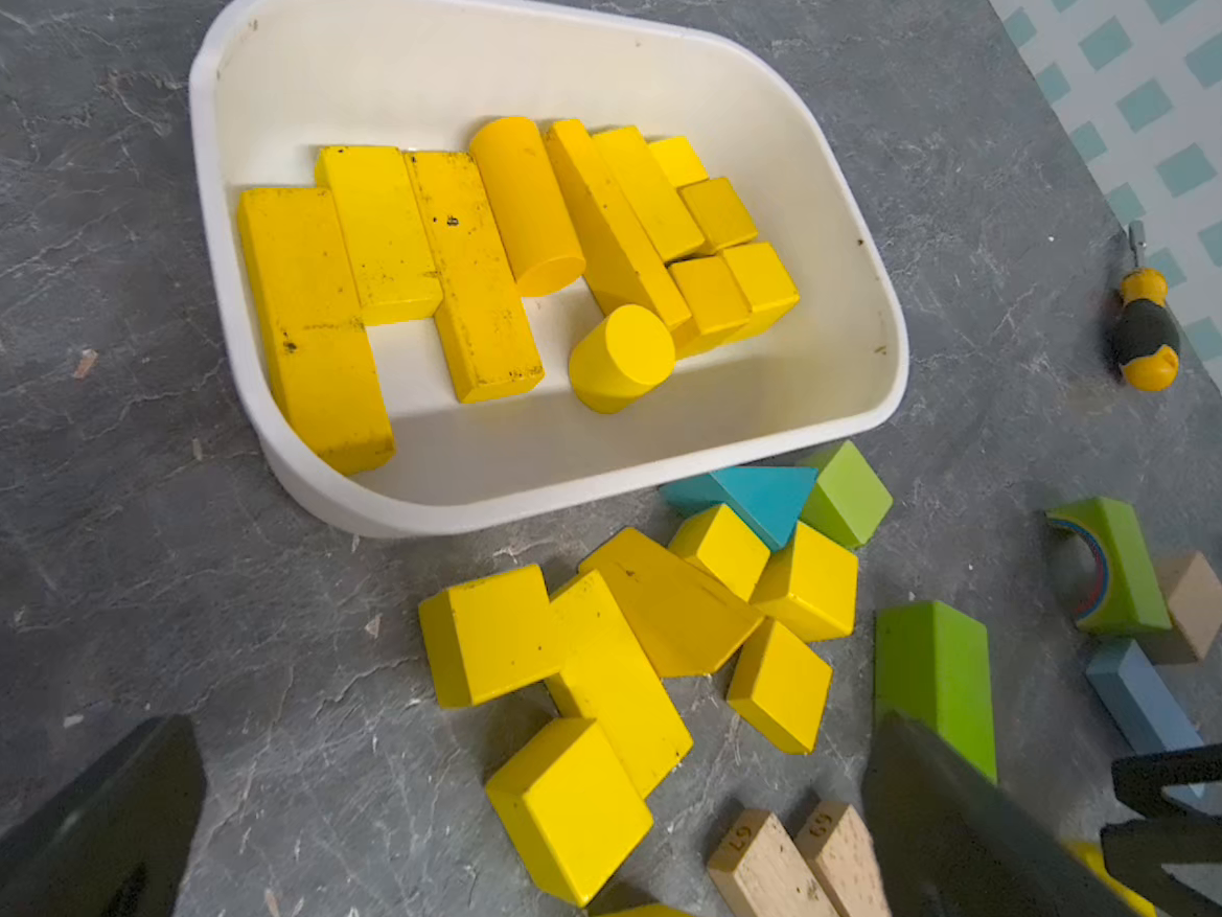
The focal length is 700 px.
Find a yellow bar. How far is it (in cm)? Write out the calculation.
Location: (361, 176)
Endpoints: (353, 148), (403, 322)
Span in the image = sqrt((403 - 353)**2 + (322 - 148)**2) = 181 px
Physical span ~ 6.3 cm
Distance = focal length * physical span / span in the image = 700 * 6.3 / 181 = 24.4 cm
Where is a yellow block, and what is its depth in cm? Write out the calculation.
Location: (479, 319)
Endpoints: (434, 152), (504, 398)
Span in the image = sqrt((504 - 434)**2 + (398 - 152)**2) = 256 px
Physical span ~ 9.2 cm
Distance = focal length * physical span / span in the image = 700 * 9.2 / 256 = 25.2 cm
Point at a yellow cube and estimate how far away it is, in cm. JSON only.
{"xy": [562, 794], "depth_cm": 18.7}
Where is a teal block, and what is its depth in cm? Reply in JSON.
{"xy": [764, 494], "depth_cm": 25.7}
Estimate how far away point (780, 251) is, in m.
0.307
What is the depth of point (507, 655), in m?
0.195
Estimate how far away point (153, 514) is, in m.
0.197
